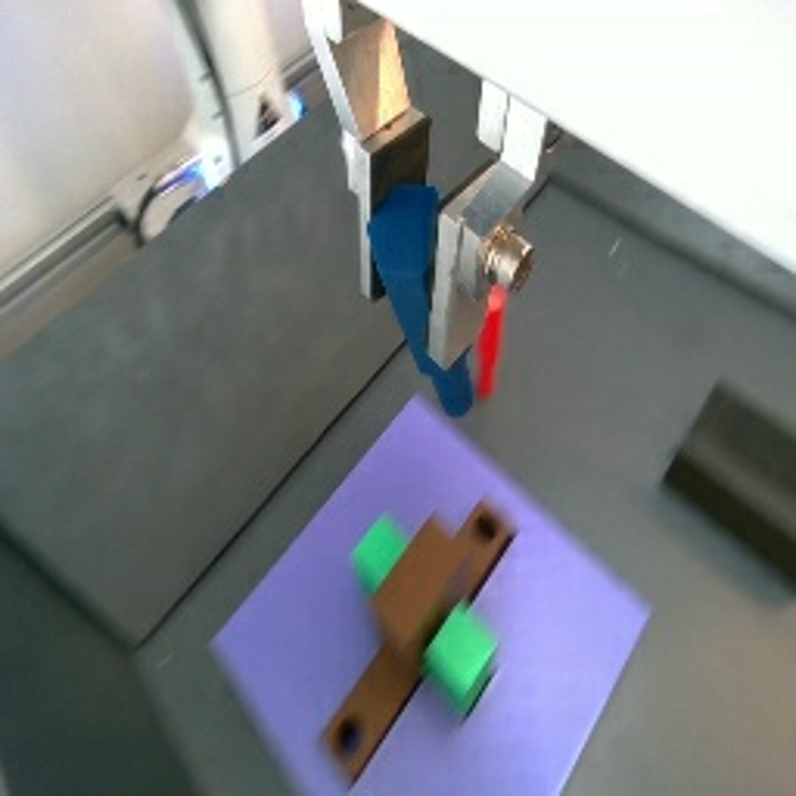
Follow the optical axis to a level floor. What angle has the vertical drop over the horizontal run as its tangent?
about 53 deg
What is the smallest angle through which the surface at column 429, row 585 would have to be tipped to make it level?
about 0 deg
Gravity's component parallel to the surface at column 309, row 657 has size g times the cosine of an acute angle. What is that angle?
about 89 deg
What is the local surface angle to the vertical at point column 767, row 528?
about 0 deg
